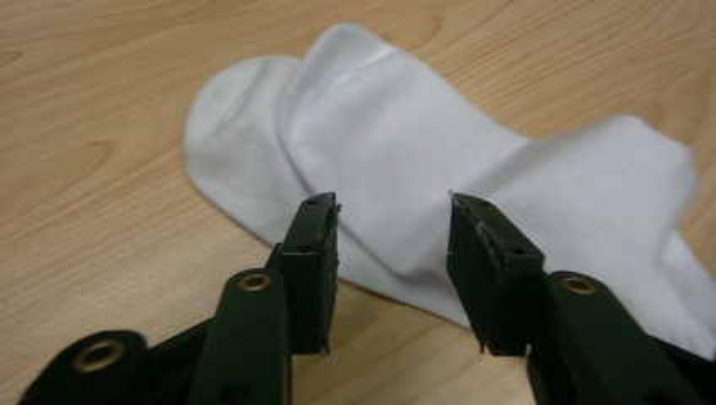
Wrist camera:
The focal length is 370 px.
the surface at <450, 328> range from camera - 12.6 cm
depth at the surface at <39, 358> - 11.0 cm
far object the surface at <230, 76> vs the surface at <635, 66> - the surface at <635, 66>
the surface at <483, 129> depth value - 15.8 cm
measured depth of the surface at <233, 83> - 15.5 cm
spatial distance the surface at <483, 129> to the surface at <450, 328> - 8.4 cm
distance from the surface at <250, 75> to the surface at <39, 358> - 12.3 cm
